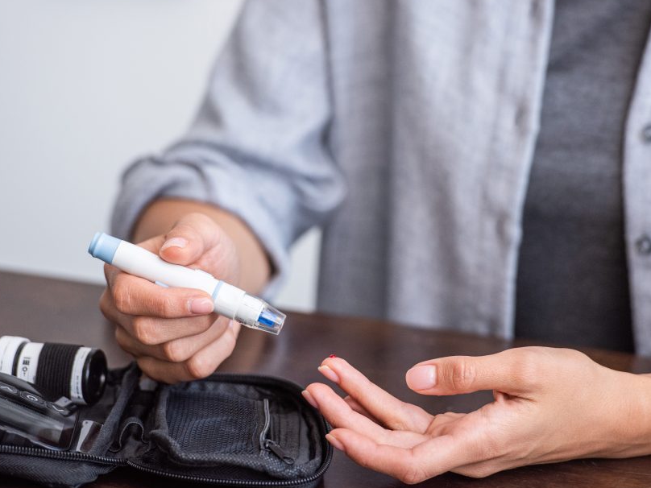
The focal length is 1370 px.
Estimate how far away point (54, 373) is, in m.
0.70
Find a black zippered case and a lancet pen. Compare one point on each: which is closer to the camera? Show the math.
Black zippered case: at (163, 436), depth ≈ 63.7 cm
Lancet pen: at (188, 279), depth ≈ 71.8 cm
Comparison: 63.7 < 71.8
Answer: black zippered case
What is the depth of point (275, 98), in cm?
102.8
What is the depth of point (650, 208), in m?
0.92
